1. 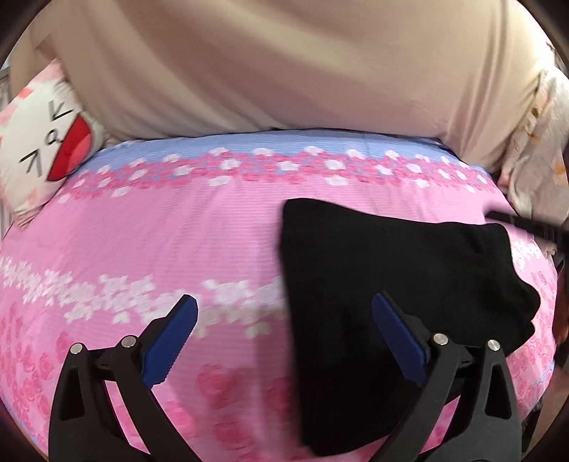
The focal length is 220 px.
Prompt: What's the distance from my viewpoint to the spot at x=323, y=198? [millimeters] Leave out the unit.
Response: 326

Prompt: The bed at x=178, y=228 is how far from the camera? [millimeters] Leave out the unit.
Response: 267

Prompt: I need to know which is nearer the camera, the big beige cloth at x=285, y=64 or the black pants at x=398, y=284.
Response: black pants

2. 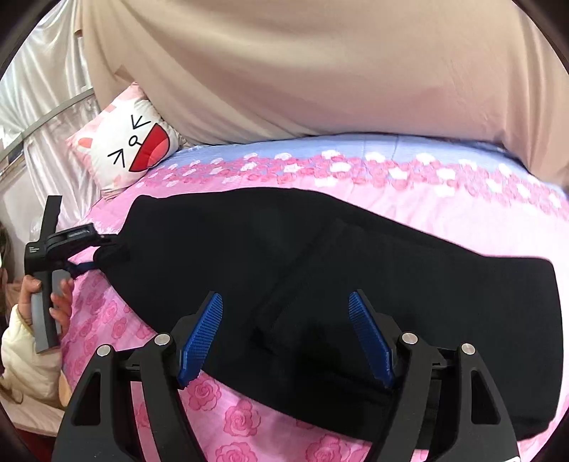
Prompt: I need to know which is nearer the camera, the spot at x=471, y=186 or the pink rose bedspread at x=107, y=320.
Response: pink rose bedspread at x=107, y=320

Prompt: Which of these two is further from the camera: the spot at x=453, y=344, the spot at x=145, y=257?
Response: spot at x=145, y=257

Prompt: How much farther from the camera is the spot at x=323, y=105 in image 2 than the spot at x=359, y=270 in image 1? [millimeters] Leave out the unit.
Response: 155

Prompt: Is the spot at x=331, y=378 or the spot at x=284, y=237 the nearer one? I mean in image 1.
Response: spot at x=331, y=378

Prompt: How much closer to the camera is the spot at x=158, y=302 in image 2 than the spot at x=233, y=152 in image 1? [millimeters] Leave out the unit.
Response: 210

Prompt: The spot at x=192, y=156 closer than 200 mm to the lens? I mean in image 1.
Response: no

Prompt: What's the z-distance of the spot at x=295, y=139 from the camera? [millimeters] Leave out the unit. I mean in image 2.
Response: 502

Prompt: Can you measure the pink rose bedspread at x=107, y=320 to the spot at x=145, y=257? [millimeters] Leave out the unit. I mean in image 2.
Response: 108

